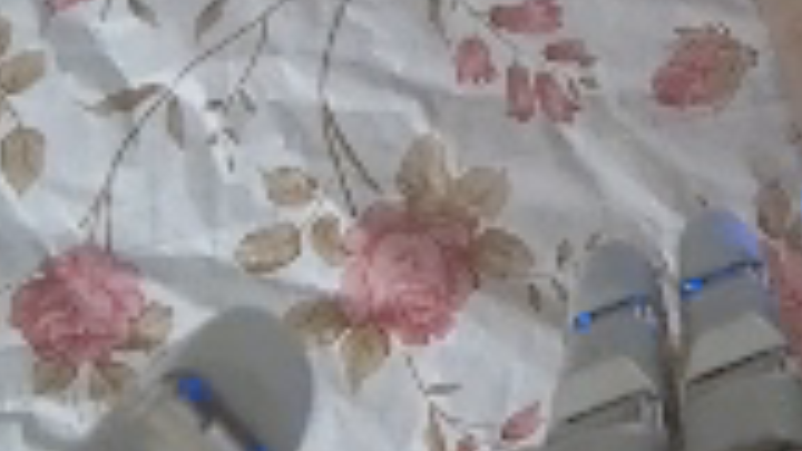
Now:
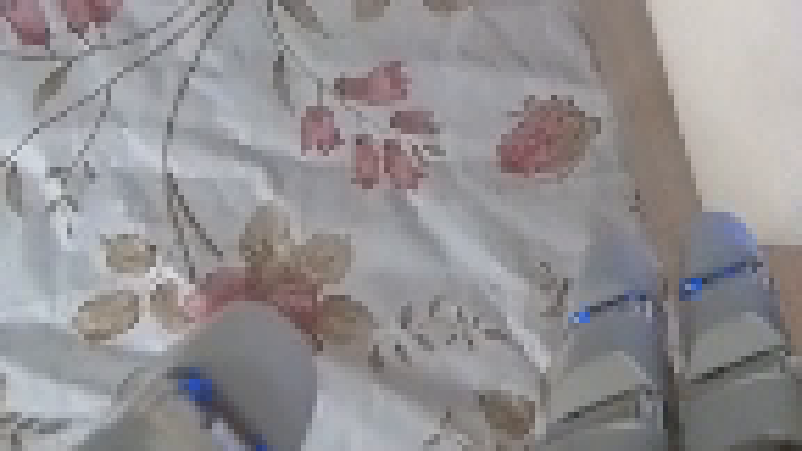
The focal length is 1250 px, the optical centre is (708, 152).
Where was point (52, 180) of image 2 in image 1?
[212, 113]
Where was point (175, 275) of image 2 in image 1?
[335, 208]
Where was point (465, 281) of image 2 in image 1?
[621, 216]
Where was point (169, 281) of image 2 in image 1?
[329, 214]
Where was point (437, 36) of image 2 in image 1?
out of view
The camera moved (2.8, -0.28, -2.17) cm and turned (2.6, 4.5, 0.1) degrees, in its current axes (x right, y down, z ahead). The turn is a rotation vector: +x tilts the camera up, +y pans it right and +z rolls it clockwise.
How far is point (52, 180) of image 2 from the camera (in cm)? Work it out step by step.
Match in image 1: (212, 113)
Lens distortion: small
Without the rotation = (212, 113) rotated by (-2.6, -4.5, -0.1) degrees = (95, 170)
Shift in x = 95 - 52 = 43 px
Pixels from centre = 95 - 708 = -613 px
Depth = (focal length * move right - pixels from centre * move ahead) / shift = (1250 * 2.8 - (-613) * (-2.17)) / 43 = (3500 - 1330.21) / 43 = 2169.79 / 43 = 50.5 cm
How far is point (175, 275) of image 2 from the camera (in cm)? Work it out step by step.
Match in image 1: (335, 208)
Lens distortion: small, but non-square pixels can throw off triangulation
Depth: about 50.9 cm
